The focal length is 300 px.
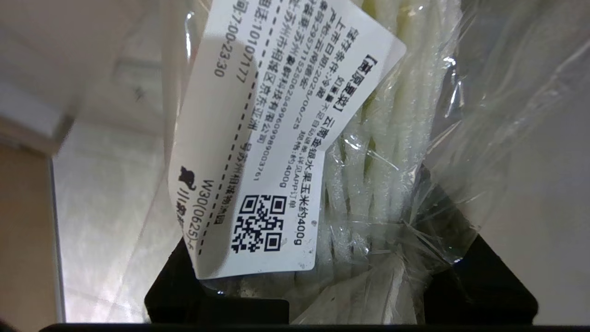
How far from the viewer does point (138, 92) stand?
87.2cm

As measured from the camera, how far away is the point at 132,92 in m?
0.885

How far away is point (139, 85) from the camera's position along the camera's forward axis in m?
0.824

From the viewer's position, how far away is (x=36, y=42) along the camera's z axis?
0.713 metres

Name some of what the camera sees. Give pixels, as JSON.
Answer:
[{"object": "pack", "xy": [396, 152]}]
